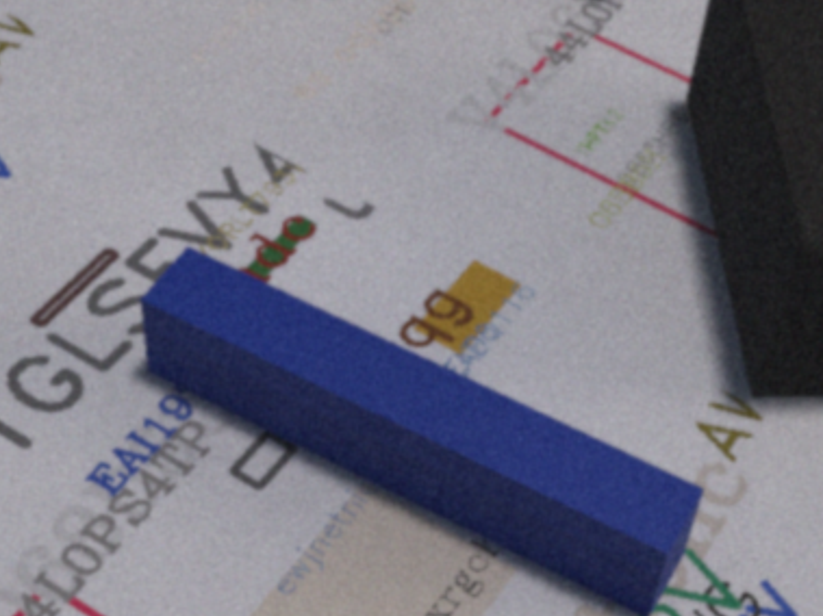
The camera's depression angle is 50°.
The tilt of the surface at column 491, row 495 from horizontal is 90°.
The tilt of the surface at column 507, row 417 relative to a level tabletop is 0°.
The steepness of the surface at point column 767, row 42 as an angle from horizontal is 0°.
